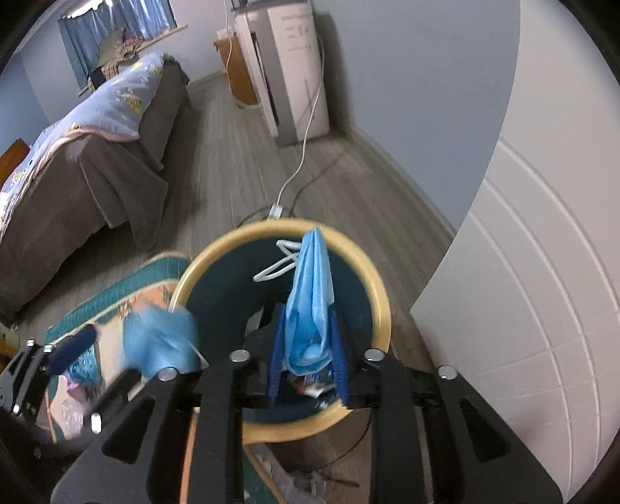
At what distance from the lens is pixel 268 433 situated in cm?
17.3

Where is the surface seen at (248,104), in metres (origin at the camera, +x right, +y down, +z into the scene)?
(-0.366, -0.941, 1.259)

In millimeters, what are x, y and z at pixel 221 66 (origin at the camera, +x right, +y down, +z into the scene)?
(-1064, -2317, 2127)

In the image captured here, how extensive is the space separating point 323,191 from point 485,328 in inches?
23.37

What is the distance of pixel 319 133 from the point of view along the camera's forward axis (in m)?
0.888

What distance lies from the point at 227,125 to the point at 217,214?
0.737m

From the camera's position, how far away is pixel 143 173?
65.4cm

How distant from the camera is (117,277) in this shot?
2.198ft

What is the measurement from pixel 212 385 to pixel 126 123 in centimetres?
87.0

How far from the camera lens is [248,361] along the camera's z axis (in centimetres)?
7.4

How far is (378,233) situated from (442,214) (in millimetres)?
175

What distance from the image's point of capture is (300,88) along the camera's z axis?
0.710 metres

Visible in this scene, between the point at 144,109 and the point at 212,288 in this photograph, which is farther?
the point at 144,109

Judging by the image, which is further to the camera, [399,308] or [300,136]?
[300,136]

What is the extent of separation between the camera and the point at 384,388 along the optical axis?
61 mm

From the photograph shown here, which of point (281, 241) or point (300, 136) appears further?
point (300, 136)

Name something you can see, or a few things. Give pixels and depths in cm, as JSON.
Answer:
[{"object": "folded mask", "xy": [310, 295], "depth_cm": 11.6}]

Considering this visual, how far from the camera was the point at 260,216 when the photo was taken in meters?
0.695
